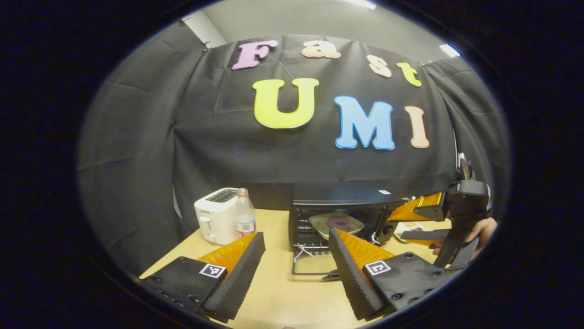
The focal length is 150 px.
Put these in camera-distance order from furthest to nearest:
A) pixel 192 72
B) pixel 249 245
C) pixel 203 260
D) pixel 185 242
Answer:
pixel 192 72 > pixel 185 242 > pixel 249 245 > pixel 203 260

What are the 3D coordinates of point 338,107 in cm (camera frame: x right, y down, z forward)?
(24.9, -35.7, 68.5)

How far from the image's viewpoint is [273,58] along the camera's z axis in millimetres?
708

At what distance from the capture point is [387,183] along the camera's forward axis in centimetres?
70.1

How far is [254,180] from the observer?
2.444 feet

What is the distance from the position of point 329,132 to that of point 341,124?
0.086m

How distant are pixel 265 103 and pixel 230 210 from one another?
60.5cm

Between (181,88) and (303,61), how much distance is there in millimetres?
818

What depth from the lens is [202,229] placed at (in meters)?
0.402

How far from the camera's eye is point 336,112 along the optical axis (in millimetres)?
686

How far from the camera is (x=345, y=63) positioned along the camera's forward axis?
2.208 ft

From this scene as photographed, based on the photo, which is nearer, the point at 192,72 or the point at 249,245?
the point at 249,245

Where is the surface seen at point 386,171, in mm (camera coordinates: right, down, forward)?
(529, 30, 695)

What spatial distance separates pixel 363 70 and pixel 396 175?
2.594 feet

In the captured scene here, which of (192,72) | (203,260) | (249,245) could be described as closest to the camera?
(203,260)

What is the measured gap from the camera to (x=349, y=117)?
68.4 cm

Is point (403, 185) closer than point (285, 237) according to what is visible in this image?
No

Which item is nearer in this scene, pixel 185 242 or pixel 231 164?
pixel 185 242

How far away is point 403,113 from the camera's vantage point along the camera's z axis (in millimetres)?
659

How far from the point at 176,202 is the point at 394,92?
5.443 ft

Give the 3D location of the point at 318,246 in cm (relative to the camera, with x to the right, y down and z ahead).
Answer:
(8.2, 28.0, 38.6)

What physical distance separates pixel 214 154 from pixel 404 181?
111.5 cm

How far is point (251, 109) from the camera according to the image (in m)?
0.694
